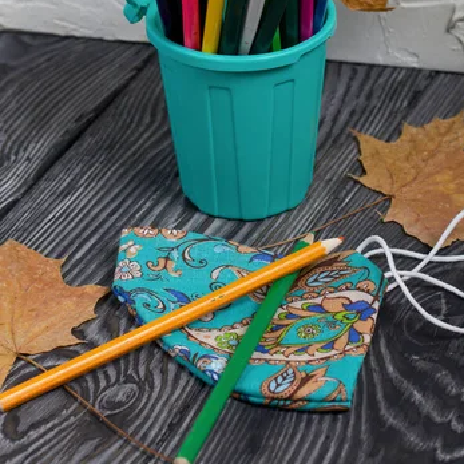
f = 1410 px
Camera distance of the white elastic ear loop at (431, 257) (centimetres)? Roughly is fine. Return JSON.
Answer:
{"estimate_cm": 62}
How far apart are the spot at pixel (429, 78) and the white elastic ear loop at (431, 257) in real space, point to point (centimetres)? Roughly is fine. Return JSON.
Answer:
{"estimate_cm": 18}
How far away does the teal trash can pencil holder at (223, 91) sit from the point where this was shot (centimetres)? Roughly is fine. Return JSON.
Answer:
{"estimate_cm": 62}
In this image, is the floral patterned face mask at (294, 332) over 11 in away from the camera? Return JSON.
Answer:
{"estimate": true}
